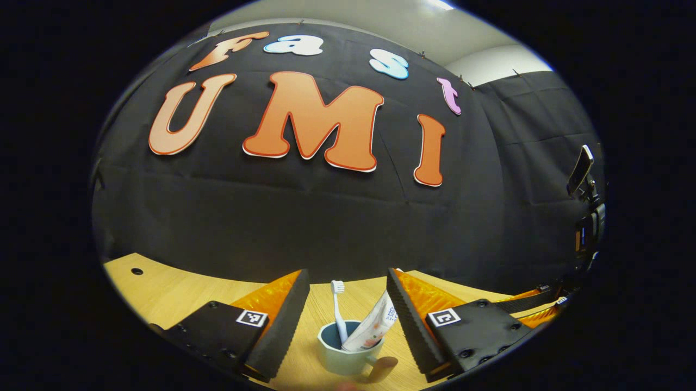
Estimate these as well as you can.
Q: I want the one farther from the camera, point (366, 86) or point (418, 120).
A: Point (418, 120).
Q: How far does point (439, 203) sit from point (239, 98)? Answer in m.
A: Around 0.831 meters.
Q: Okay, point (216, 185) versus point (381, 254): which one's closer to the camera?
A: Point (216, 185).
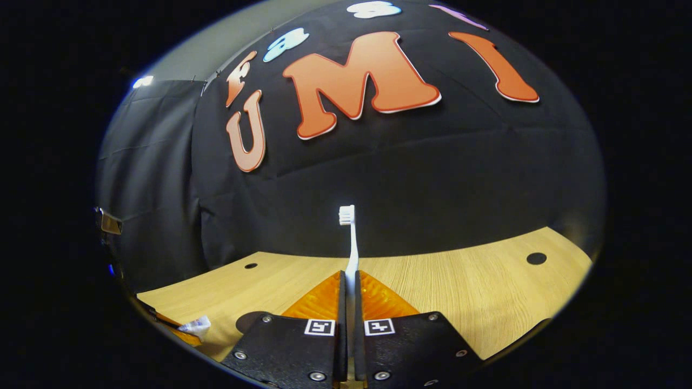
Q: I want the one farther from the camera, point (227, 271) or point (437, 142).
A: Point (227, 271).
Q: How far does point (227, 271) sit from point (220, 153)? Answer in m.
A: Around 0.540 meters.
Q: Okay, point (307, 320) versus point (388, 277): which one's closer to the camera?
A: Point (307, 320).
